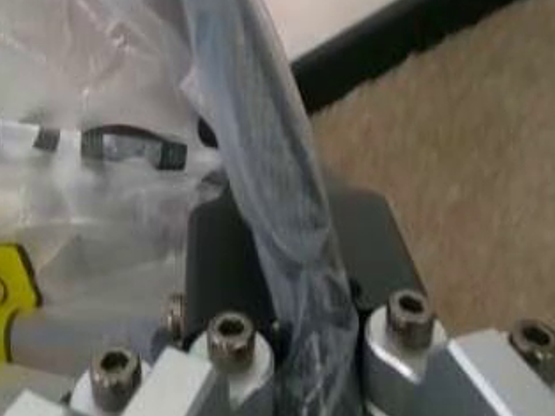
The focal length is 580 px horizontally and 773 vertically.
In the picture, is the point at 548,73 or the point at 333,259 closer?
the point at 333,259

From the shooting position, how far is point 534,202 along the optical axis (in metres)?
0.42

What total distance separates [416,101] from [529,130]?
3.35 inches

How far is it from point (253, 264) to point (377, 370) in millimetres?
28

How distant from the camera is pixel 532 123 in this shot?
0.45 meters

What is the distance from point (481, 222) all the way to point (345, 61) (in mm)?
145

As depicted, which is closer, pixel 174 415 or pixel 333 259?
pixel 174 415

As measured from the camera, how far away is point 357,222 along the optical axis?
0.389 ft

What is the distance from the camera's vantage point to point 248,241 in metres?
0.12

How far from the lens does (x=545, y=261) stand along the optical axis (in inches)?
15.97

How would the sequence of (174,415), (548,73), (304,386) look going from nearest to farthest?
(174,415), (304,386), (548,73)

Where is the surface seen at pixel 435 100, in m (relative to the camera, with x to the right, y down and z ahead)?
(0.126, -0.066, 0.481)

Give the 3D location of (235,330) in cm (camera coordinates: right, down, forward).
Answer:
(-0.7, 1.5, 9.5)

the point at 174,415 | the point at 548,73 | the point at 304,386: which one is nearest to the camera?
the point at 174,415

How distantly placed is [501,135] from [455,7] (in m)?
0.09

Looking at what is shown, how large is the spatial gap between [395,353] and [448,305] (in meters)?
0.34

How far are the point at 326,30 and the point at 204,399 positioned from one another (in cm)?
41.6

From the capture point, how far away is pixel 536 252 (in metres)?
0.41

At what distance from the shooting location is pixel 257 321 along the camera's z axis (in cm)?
10.1

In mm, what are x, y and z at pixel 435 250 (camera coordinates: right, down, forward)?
(112, 23, 433)

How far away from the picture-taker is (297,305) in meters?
0.10

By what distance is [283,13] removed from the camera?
17.71 inches

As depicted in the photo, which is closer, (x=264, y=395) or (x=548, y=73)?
(x=264, y=395)
